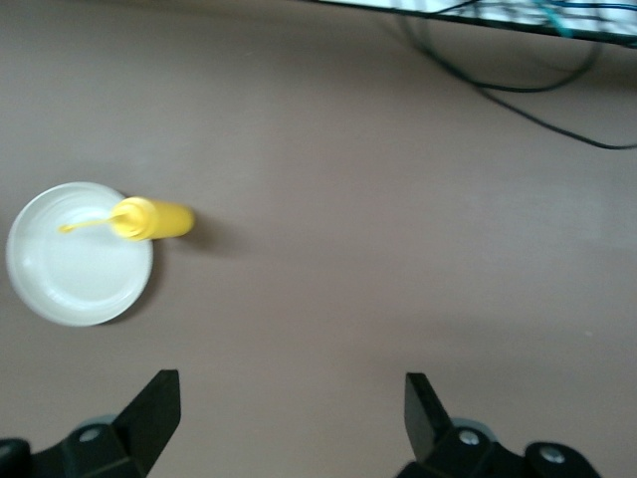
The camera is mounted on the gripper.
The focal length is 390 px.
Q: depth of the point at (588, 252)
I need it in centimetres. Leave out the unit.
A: 55.8
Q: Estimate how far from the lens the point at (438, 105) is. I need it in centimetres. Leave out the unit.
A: 55.0
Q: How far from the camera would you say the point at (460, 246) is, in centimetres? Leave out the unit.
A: 55.7
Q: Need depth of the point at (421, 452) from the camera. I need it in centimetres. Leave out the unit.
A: 12.2
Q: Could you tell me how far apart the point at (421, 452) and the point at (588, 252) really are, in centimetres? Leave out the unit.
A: 56.7
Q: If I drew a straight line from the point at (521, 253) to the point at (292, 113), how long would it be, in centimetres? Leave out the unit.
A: 38.9
